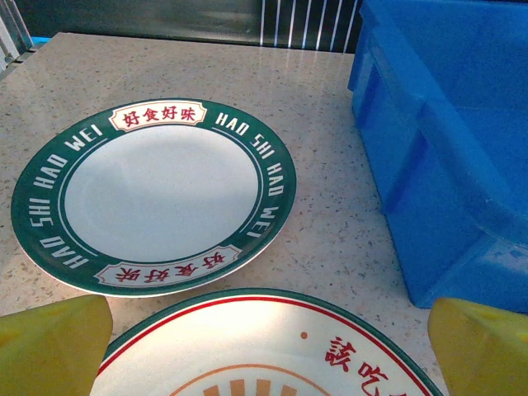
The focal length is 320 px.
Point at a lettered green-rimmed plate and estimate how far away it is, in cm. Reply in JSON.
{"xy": [154, 197], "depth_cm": 22.6}
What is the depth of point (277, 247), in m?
0.204
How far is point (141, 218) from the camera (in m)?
0.212
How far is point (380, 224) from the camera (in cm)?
22.2
